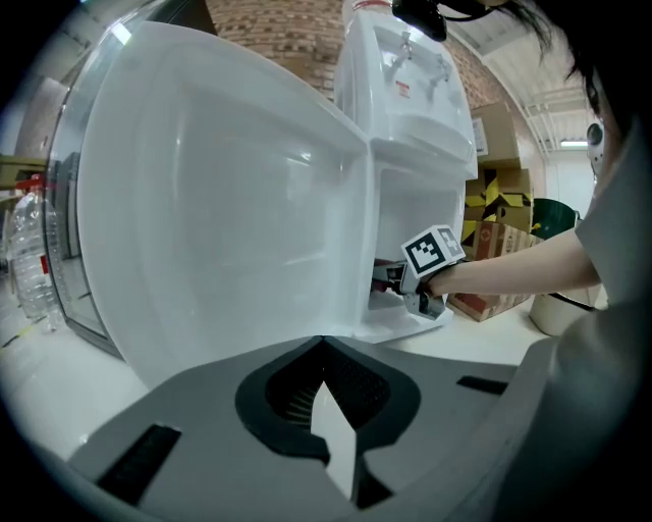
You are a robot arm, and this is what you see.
> At what distance from the camera does the spot at (271, 342) appear? Use mm.
171
> What's the depth to the door located at (224, 203)? Use mm. Don't guess: give 'not visible' if it isn't shown.
105
